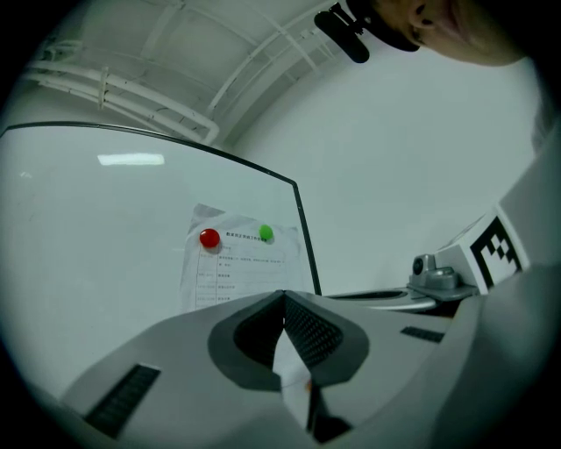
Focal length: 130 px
[request] Estimate the camera's range to the spot at (348,242).
[reply] 0.424 m
[request] Of the spot at (203,146) and the spot at (191,261), which is a longer way from the camera?
[reply] The spot at (203,146)
[request] What's the range from the camera to the spot at (177,246)?
[reply] 0.153 m
[request] Is the spot at (398,274) less than 0.65 m from the camera? (Y/N)
[reply] Y
[request] Measure the straight-line distance from the spot at (203,146) to the spot at (330,109).
[reply] 0.835 m
[request] Tell me how far into the scene the spot at (330,109) sits, measured from the camera.
[reply] 0.649 m
[request] How far does the camera sit from the spot at (180,264)?
[reply] 0.146 m
[request] how far the spot at (398,274) from the spot at (180,264)
[reply] 0.499 m
